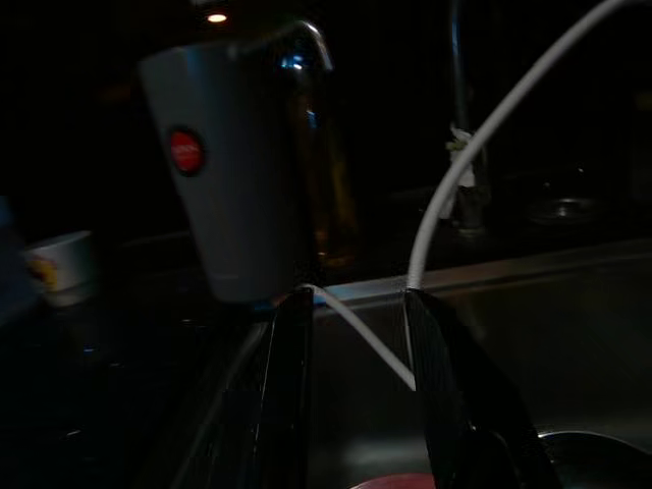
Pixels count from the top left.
The point at <213, 272> is at a depth of 17.2 inches.
The camera's distance to the point at <249, 282> comes out to 16.8 inches.
The camera's distance to the point at <560, 250> is greater than its distance to the point at <268, 44> by 4.0 inches.
The Euclidean distance from the point at <101, 277> to the point at <50, 243> measures 3.0 inches.
The distance between the lens and the point at <50, 243> is 20.9 inches.
Of the point at <350, 197> and the point at <101, 277>, the lower depth value goes to the point at <350, 197>.
The point at <350, 197> lies at a distance from the point at <213, 272> of about 7.0 inches.
The 3D distance between the point at <249, 282> and the point at <268, 44> comes to 9.0 inches.
